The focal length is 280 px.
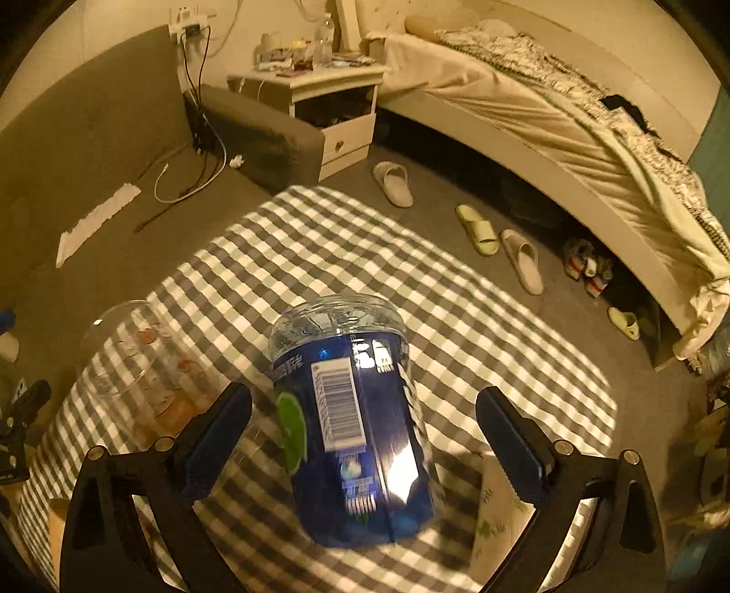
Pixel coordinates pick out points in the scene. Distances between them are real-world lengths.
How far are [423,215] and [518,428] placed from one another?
1.034m

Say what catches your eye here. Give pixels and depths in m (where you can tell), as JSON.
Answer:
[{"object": "grey-and-white checked tablecloth", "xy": [456, 297], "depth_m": 0.209}, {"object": "blue-labelled clear plastic cup", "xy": [356, 411]}]

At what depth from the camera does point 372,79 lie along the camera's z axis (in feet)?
2.653

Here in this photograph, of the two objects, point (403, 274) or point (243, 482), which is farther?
point (403, 274)

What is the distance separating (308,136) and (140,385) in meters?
0.514

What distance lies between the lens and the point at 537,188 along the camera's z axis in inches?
33.03

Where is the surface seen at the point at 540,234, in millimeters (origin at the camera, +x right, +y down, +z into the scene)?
(809, -329, 1085)

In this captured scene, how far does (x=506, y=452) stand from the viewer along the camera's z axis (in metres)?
0.078

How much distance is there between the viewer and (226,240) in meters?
0.212

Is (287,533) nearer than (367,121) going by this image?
Yes

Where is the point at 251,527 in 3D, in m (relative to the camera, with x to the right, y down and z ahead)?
(-0.067, 0.130, 0.117)

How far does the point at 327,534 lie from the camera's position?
8.5 cm

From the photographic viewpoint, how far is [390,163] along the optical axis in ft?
3.579

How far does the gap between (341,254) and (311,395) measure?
136 mm

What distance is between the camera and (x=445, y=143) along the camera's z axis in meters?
1.201

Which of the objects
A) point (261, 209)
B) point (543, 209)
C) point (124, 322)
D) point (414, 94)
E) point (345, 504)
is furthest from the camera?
point (543, 209)

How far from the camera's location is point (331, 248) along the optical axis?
0.727 feet

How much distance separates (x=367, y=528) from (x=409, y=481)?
26mm
